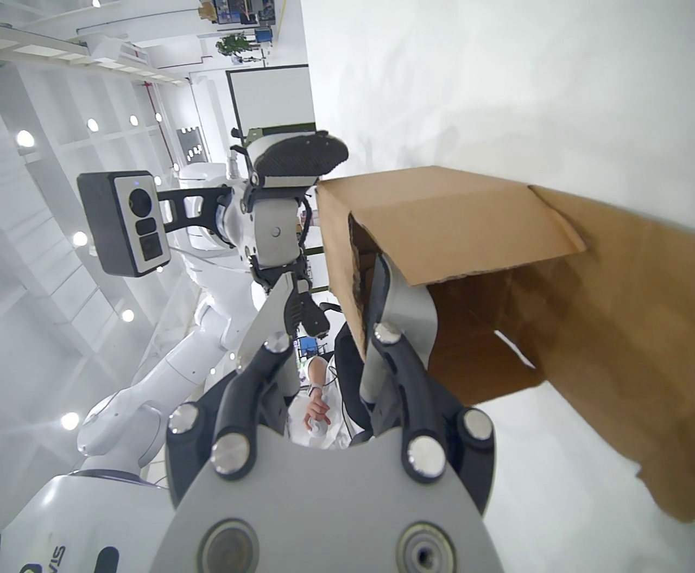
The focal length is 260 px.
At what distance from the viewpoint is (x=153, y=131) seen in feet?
18.109

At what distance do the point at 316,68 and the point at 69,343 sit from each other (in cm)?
541.8

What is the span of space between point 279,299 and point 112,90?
7049 millimetres

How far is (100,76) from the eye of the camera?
4185 millimetres

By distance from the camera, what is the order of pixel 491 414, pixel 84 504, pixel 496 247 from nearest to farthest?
1. pixel 496 247
2. pixel 491 414
3. pixel 84 504

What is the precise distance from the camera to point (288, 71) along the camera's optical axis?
1.239 m

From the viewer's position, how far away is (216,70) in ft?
15.448

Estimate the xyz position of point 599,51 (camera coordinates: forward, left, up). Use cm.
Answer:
(7.2, -8.3, 7.0)

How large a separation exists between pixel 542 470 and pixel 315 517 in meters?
0.157

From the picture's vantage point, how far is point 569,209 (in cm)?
9.2

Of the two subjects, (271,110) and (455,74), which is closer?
(455,74)

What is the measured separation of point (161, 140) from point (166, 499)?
7.434m

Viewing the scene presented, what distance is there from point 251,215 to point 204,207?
0.073 m

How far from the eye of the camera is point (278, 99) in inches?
50.73

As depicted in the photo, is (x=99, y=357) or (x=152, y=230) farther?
(x=99, y=357)

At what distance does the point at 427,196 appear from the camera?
10.3cm

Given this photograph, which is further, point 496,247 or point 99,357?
point 99,357

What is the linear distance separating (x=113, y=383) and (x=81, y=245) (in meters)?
2.342

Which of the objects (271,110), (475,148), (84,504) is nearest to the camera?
(475,148)

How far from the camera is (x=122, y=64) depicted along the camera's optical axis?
381.1 cm

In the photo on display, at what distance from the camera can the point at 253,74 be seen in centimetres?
124.1

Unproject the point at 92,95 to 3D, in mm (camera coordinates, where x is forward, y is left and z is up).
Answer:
(4075, 4337, 3052)

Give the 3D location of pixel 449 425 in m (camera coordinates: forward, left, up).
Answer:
(0.067, -0.029, -0.041)
